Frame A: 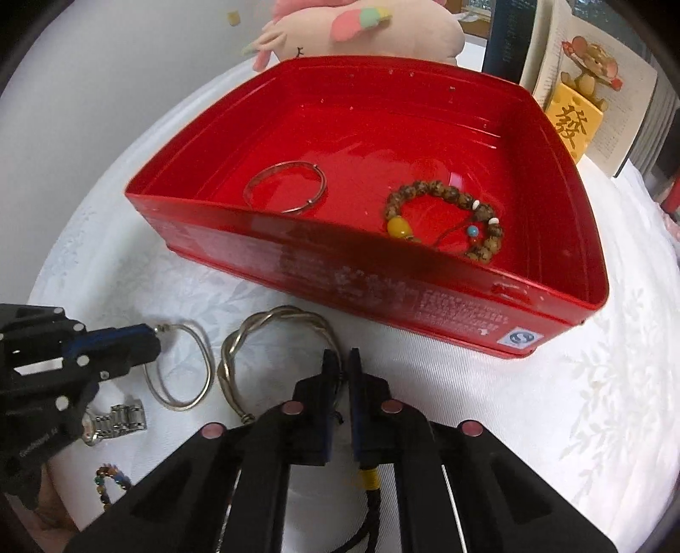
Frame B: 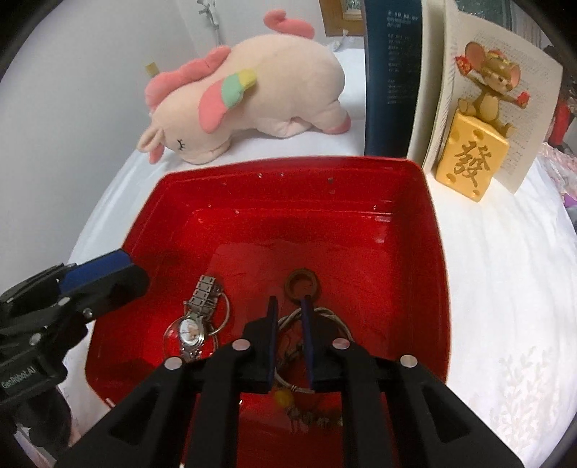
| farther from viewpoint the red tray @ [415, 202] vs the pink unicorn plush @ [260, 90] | the pink unicorn plush |
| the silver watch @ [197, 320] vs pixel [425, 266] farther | the silver watch @ [197, 320] |
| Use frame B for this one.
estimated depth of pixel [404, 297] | 0.149m |
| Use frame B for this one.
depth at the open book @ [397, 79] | 0.141m |
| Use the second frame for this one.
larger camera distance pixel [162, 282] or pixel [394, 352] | pixel [162, 282] |
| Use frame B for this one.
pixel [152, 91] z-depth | 0.200m |
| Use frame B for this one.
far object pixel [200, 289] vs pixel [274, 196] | pixel [274, 196] |
